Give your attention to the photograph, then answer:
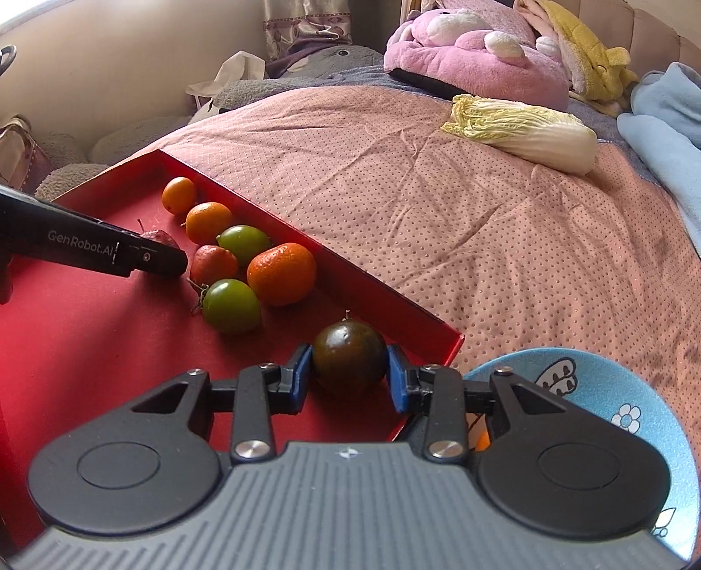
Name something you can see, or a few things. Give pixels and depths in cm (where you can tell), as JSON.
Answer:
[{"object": "dark brown-green fruit", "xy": [349, 358], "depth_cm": 12.4}, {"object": "napa cabbage", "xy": [525, 127], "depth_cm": 33.0}, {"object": "red tray", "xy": [65, 333]}, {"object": "blue bowl", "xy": [614, 394], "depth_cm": 14.1}]

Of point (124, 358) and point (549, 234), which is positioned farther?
point (549, 234)

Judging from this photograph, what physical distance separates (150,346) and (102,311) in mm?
54

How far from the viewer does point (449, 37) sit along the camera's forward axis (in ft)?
1.53

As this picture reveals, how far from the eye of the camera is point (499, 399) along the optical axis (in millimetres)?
75

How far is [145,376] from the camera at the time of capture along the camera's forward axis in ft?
0.50

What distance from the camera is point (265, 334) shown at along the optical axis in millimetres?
180

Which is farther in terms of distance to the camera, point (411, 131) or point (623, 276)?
point (411, 131)

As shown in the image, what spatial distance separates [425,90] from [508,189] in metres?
0.32

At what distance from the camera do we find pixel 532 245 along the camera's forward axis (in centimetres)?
23.8

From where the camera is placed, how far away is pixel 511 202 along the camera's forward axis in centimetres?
28.3

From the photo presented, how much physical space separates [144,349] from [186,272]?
0.06m

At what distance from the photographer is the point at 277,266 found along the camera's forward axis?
0.17m

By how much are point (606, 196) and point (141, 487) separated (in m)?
0.43

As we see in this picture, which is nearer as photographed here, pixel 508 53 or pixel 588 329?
pixel 588 329

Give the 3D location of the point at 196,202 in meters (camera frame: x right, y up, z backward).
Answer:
(-0.133, 0.062, -0.258)

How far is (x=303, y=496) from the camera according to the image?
0.143 feet

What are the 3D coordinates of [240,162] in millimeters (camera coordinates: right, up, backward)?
(-116, 120, -322)
